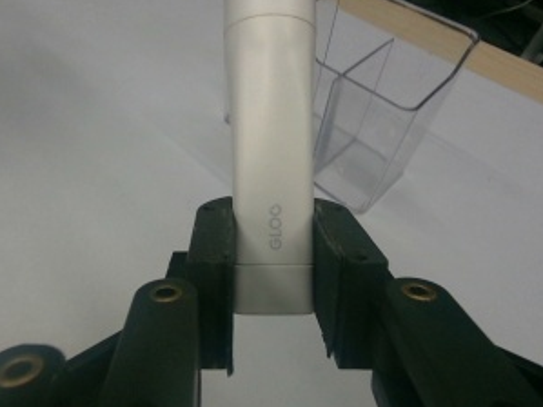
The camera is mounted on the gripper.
### checking depth order, point column 280, row 375 or point column 407, row 17 nearer the camera?
The closer one is point column 280, row 375.

### Would you say point column 126, row 129 or the organiser at column 373, row 119 is farther from the camera?
That's point column 126, row 129.

### farther from camera: point column 355, row 224 or point column 507, row 342?
Point column 507, row 342 is the farther one.

### Distance, point column 115, row 251 to the organiser at column 373, row 119?
It comes to 159 millimeters.

### What's the distance to point column 276, row 291 from the camera position?
95 millimeters.

### How far from the camera would you say point column 115, row 251 is?
Around 223 millimeters.

